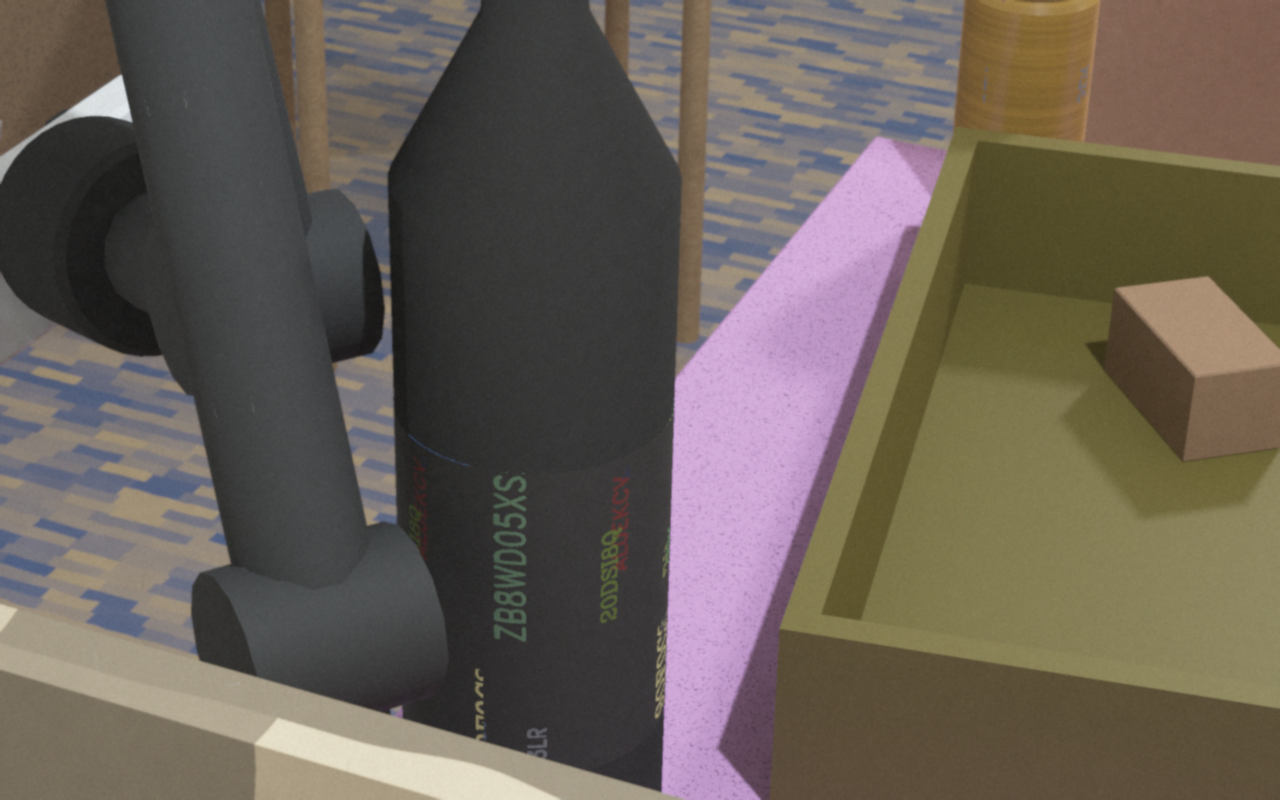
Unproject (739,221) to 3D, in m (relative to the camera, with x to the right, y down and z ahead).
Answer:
(0.113, -0.202, 3.129)

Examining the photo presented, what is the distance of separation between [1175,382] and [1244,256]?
0.388 ft

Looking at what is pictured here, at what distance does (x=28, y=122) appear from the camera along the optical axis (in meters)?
3.061

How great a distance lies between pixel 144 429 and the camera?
8.907 feet

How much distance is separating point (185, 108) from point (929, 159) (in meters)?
0.668

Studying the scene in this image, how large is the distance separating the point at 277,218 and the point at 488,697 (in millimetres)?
180

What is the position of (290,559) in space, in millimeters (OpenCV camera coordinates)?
(-99, 45, 785)

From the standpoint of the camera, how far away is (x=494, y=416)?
0.818m

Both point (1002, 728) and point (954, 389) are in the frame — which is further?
point (954, 389)

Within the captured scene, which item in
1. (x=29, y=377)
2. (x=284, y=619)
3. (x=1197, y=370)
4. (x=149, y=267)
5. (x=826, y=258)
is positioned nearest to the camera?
(x=284, y=619)

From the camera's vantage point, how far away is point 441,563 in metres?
0.855

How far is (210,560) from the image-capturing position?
2.521 m

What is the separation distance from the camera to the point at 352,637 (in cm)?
78.6

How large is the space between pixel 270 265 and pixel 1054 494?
433 mm

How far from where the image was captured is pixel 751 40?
11.723 feet

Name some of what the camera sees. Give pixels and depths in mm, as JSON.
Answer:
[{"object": "box", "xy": [1195, 368], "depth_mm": 1114}]

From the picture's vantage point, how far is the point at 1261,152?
1538 millimetres

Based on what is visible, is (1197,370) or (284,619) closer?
(284,619)
